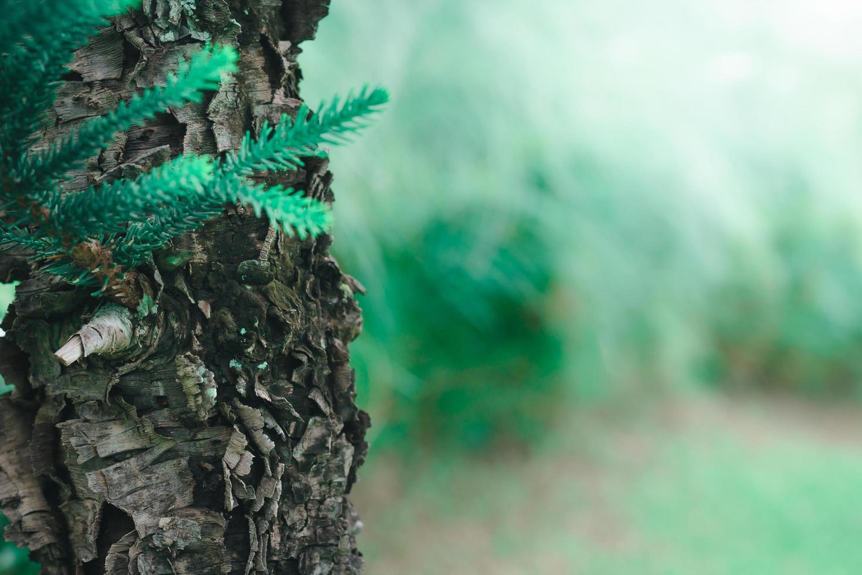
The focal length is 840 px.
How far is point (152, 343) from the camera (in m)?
0.413
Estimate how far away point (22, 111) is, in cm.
31.7
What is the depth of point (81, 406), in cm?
42.5
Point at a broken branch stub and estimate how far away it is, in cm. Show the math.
Pixel: (99, 334)
Opposite edges: (58, 358), (131, 315)
Size in the image = sqrt((131 - 58)**2 + (358 - 315)**2) = 85 px
Real size ~ 3.8 cm
Depth = focal length * real size / size in the image = 840 * 3.8 / 85 = 37.6 cm
